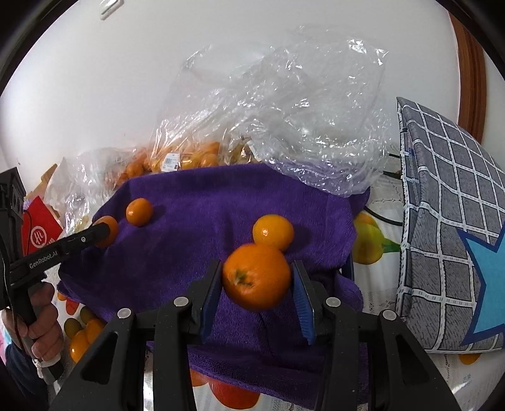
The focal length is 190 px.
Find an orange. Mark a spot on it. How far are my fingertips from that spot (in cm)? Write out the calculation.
Where the fingertips would meet: pixel (258, 268), depth ~ 12.9 cm
Orange: pixel (256, 273), depth ~ 9.8 cm
Forward = object depth - fingertip depth = 9.8 - 12.9 = -3.1 cm
Right of the fingertips ~ -0.1 cm
Down from the fingertips ~ -0.6 cm
Total distance = sqrt(forward**2 + right**2 + down**2) = sqrt((-3.1)**2 + (-0.1)**2 + (-0.6)**2) = 3.2 cm
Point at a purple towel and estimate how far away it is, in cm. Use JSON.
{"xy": [205, 210], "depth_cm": 23.0}
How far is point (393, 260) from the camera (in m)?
0.140
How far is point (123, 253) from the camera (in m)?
0.201
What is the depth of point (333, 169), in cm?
18.0
